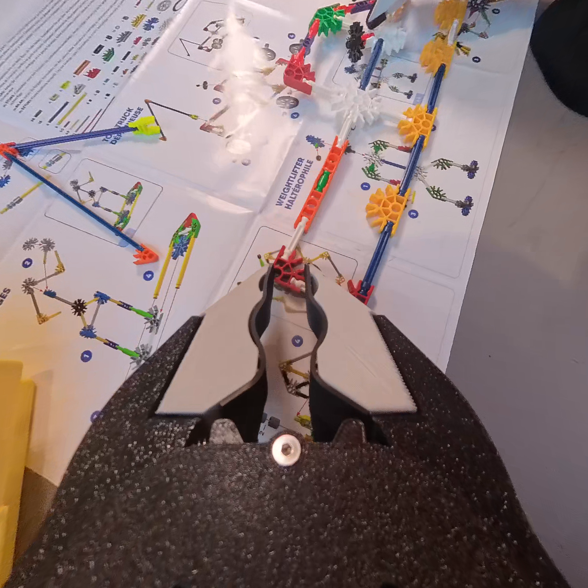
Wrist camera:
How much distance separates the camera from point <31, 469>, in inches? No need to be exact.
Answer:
It's 5in away.
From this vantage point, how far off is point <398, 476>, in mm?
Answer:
48mm, roughly.
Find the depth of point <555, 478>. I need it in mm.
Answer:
Somewhere near 128mm.
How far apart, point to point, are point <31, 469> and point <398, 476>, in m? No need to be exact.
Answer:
Approximately 0.19m.
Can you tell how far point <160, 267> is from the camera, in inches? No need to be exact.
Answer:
About 6in from the camera.
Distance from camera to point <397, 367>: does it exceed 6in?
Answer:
No.
